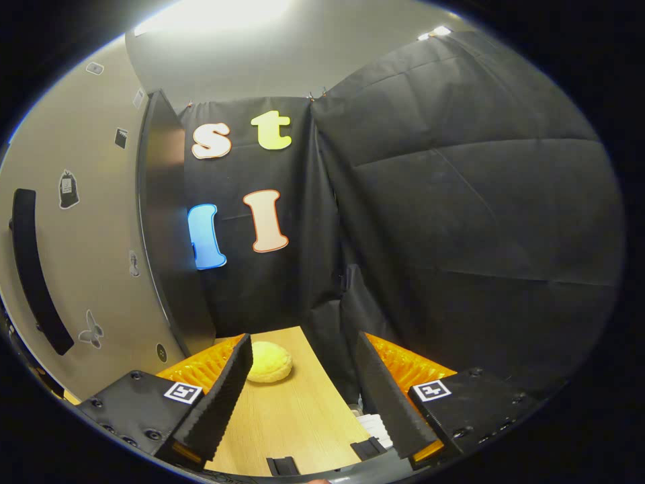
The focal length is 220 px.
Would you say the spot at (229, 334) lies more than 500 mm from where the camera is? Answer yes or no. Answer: Yes.
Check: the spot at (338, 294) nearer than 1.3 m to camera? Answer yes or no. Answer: Yes.
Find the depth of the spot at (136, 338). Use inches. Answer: 8.1 in.
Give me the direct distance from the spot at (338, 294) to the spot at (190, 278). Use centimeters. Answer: 68.6 cm.
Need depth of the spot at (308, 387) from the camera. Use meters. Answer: 0.467 m.
